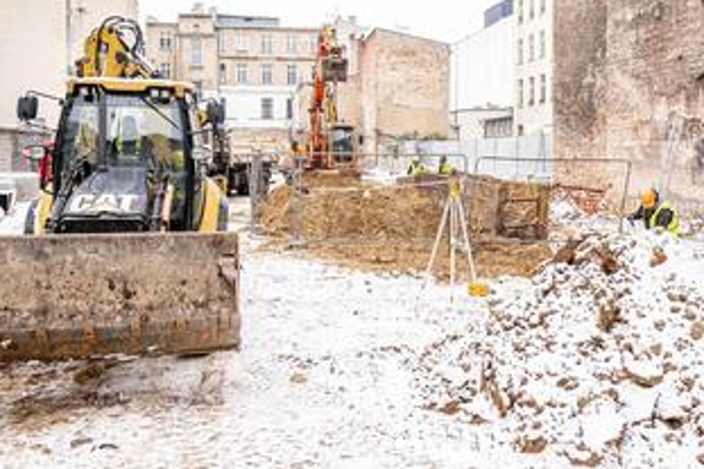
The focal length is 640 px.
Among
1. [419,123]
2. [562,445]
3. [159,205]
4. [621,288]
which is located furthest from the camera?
[419,123]

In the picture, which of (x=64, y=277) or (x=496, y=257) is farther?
(x=496, y=257)

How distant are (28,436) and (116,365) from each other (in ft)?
4.55

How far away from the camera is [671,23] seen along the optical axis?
13391mm

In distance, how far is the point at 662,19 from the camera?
1370 cm

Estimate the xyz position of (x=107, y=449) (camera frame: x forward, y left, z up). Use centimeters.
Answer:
(467, 163, -142)

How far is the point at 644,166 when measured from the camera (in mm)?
14849

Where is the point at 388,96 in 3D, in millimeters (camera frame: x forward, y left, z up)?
(41062, -2537, 9248)

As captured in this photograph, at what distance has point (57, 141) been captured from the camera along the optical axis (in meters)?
7.15

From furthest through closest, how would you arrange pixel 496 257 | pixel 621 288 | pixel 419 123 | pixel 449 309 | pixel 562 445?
pixel 419 123, pixel 496 257, pixel 449 309, pixel 621 288, pixel 562 445

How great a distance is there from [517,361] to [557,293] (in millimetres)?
949

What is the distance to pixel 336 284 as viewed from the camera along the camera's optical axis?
9821 mm

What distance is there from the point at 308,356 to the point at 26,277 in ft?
8.87

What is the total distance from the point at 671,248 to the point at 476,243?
25.2 feet

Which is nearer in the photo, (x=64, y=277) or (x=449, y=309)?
(x=64, y=277)

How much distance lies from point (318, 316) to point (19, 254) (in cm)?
380

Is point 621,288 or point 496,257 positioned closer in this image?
point 621,288

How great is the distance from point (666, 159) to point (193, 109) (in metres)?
11.0

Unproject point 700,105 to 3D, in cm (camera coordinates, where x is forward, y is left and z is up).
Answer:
(1267, -742, 276)

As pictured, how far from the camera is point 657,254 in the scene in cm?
545

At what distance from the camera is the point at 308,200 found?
49.9 ft

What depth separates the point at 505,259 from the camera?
11817 millimetres

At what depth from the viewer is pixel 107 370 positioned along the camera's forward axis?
20.4 feet
